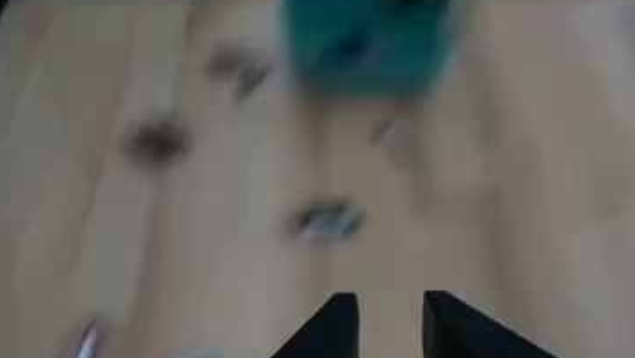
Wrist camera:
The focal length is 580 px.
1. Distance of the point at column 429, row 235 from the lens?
About 0.435 metres
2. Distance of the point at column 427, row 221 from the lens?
About 0.444 metres
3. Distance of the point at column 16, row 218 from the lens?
About 0.450 metres
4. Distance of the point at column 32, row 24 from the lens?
About 0.607 metres
